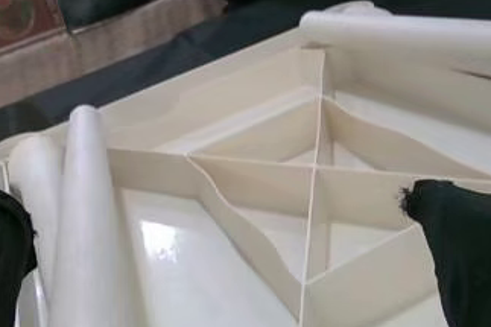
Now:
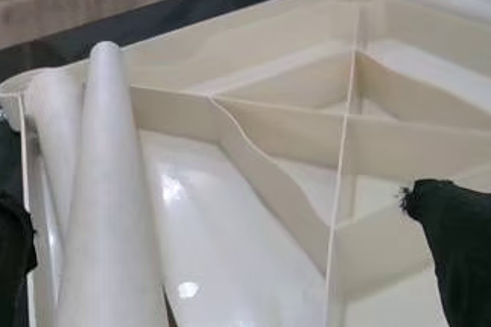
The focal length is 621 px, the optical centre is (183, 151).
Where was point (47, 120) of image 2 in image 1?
[31, 187]
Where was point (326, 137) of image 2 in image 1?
[298, 188]
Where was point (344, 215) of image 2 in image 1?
[318, 267]
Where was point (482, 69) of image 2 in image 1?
[443, 107]
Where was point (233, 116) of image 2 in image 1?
[209, 172]
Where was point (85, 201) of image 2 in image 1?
[66, 276]
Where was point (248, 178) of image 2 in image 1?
[226, 233]
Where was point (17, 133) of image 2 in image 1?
hidden
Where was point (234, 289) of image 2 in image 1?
out of view
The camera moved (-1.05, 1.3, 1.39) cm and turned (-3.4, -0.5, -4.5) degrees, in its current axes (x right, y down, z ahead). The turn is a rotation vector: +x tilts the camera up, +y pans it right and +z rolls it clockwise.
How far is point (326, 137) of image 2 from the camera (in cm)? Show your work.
Same point in image 1: (298, 188)
Lens distortion: small
Without the rotation = (298, 188) rotated by (3.4, 0.5, 4.5) degrees = (302, 160)
Shift in x = 302 - 326 = -24 px
Pixels from centre = 302 - 183 = 119 px
Depth = (focal length * move right - pixels from centre * move ahead) / shift = (621 * (-1.05) - 119 * 1.39) / (-24) = (-652.05 - 165.41) / (-24) = -817.46 / (-24) = 34.1 cm
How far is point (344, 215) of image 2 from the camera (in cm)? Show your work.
Same point in image 1: (318, 267)
Lens distortion: small
Without the rotation = (318, 267) rotated by (3.4, 0.5, 4.5) degrees = (314, 240)
Shift in x = 314 - 344 = -30 px
Pixels from centre = 314 - 183 = 131 px
Depth = (focal length * move right - pixels from centre * move ahead) / shift = (621 * (-1.05) - 131 * 1.39) / (-30) = (-652.05 - 182.09) / (-30) = -834.14 / (-30) = 27.8 cm
